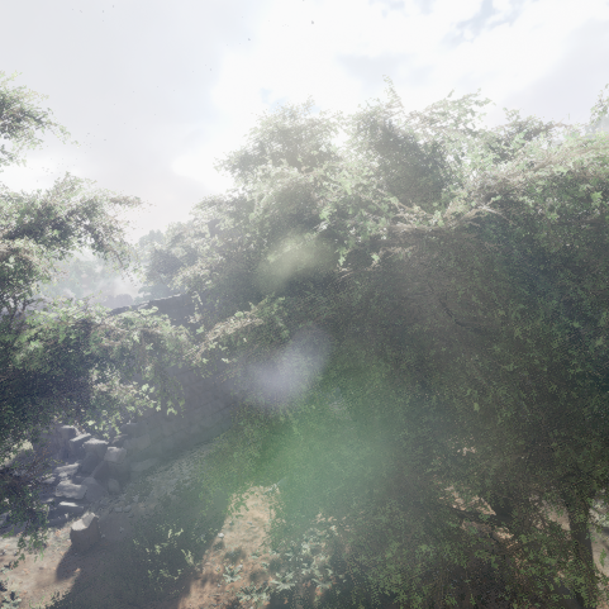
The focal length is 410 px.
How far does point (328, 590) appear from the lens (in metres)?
6.92

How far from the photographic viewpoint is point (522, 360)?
358 cm

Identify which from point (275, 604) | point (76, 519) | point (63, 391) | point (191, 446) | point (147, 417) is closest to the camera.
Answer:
point (63, 391)

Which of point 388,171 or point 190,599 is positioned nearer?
point 388,171

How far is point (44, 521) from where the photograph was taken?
4.68 meters

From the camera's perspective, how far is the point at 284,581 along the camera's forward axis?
7030mm

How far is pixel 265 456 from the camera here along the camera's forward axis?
4.98 meters

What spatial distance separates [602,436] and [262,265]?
570cm

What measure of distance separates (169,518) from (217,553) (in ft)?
4.91

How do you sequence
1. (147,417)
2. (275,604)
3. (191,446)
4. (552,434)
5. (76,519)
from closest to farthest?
1. (552,434)
2. (275,604)
3. (76,519)
4. (147,417)
5. (191,446)

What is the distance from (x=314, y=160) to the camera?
801 cm

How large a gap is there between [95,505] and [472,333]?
10.3m

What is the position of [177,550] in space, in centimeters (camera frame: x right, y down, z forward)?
(-263, 508, 821)

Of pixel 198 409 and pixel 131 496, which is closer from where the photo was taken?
pixel 131 496

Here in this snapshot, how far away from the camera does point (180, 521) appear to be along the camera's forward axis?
893 centimetres

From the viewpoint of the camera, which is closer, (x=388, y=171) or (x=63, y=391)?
(x=388, y=171)

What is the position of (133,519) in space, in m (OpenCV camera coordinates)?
(-4.06, 5.11, 9.38)

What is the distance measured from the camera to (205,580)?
7.42m

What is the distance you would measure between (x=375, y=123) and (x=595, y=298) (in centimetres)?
294

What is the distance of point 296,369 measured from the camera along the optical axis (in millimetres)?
3372

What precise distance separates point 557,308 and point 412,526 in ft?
7.96

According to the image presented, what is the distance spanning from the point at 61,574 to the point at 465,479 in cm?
823

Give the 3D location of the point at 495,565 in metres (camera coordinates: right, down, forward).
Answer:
(1.69, 2.33, 3.66)
